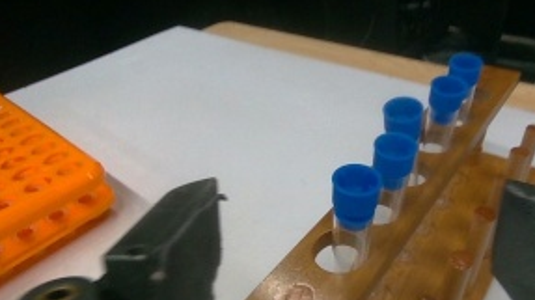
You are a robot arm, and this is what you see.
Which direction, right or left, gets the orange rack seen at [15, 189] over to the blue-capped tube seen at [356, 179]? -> right
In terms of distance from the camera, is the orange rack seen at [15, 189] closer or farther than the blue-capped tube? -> farther
